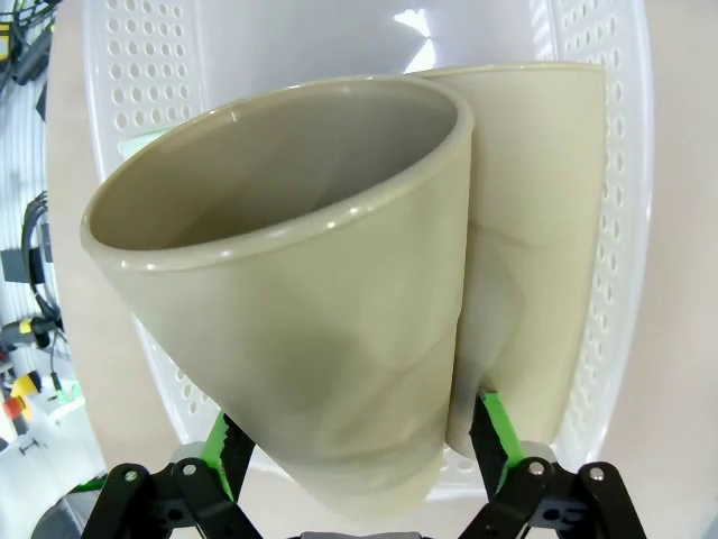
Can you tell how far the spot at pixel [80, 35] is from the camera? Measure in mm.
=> 238
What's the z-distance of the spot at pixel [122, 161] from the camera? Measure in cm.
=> 15.8
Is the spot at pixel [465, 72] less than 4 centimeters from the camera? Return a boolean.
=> False
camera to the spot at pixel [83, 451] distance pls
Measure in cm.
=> 48.8
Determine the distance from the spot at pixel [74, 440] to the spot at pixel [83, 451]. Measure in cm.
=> 2.4
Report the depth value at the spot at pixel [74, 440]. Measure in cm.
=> 47.8
